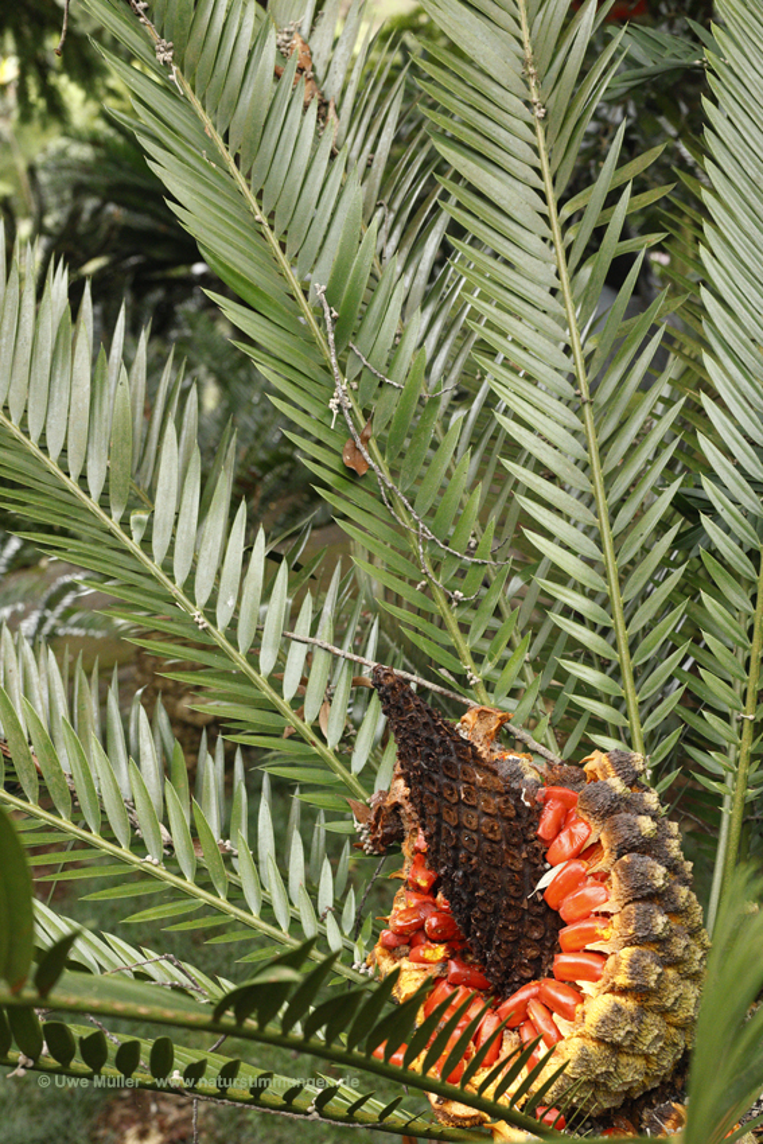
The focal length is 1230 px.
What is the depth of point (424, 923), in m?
0.919
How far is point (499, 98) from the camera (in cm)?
105.9
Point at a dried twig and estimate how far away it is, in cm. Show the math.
Pixel: (380, 474)
Edges: (315, 288), (450, 592)
Apparent size = √((450 - 315)² + (592 - 288)²) = 333 px
True size ≈ 28.0 cm
Depth = focal length × true size / apparent size = 1230 × 28.0 / 333 = 103.4 cm
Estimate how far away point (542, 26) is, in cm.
104.5
